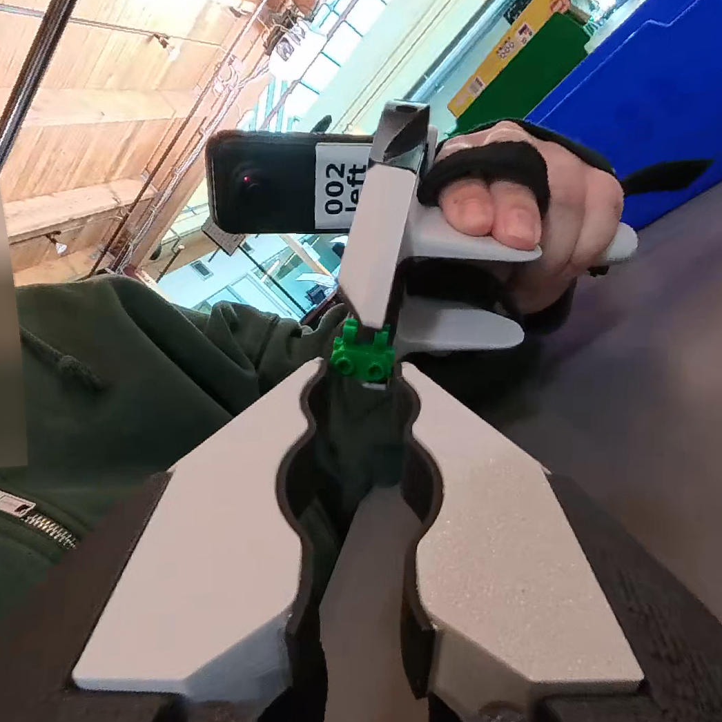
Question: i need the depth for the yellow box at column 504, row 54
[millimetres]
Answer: 1114mm

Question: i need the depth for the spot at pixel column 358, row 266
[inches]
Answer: 6.1in

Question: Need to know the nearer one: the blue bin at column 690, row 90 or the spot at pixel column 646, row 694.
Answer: the spot at pixel column 646, row 694

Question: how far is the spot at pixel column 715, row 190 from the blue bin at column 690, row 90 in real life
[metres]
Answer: 0.062m

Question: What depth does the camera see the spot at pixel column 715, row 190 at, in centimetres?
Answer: 35.4cm

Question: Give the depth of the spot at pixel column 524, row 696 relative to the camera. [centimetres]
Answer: 5.9cm

